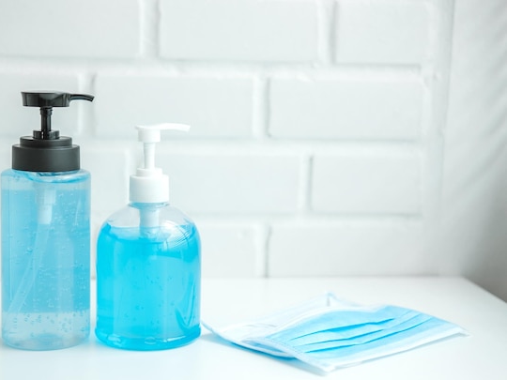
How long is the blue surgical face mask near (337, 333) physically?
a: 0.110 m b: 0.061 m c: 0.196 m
c

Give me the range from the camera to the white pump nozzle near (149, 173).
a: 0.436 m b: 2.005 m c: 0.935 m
c

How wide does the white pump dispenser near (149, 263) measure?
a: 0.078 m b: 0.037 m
a

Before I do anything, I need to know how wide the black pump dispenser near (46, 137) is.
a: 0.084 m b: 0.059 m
b

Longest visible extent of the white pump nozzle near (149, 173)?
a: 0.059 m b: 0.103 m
a

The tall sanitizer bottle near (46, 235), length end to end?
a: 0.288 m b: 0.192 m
b

